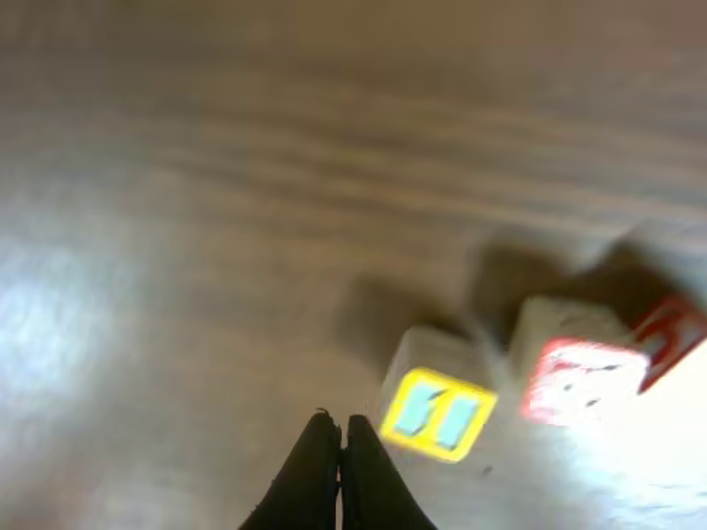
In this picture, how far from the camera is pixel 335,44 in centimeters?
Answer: 15.1 centimetres
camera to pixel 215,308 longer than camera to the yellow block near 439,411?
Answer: Yes
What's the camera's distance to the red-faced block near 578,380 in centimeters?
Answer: 14.9 centimetres
